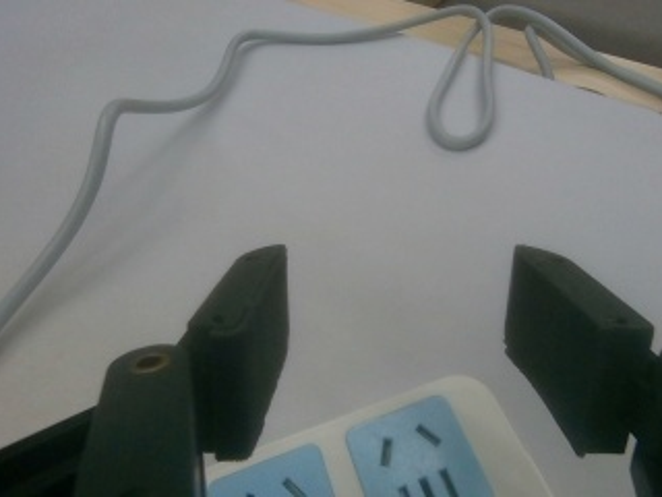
**Question:** the depth at the point at 559,92? In cm, please. Digits only.
**Answer:** 29.5

**Question:** Estimate the camera's range to the point at 574,382. In cm, please. Digits only.
**Answer:** 7.4

**Question:** The point at 25,119 and the point at 346,259: which of them is farther from the lens?
**Answer:** point at 25,119

**Question:** Is it the point at 416,421 or the point at 642,237 that's closer to the camera?
**Answer:** point at 416,421

**Question:** Along the viewing direction, how far away is the point at 61,46? In cm, please. Digits only.
**Answer:** 37.4

**Question:** I'd like to know the distance between the point at 416,421 and the point at 574,382. In cm, please. Digits only.
**Answer:** 7.2

